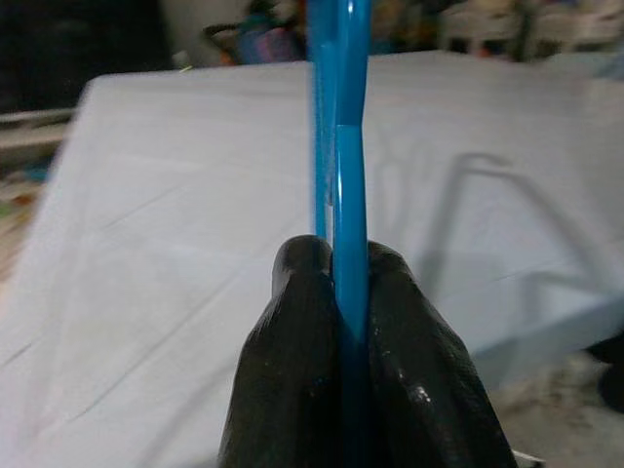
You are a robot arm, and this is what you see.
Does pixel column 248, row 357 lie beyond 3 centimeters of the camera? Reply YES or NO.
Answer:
YES
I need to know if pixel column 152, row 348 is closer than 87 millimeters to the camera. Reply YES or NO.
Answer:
NO
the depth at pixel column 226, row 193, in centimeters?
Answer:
28.4 centimeters
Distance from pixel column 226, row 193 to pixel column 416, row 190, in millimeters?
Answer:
136 millimeters
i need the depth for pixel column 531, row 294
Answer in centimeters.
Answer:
19.2 centimeters
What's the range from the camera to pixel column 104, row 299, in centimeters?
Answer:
19.2 centimeters
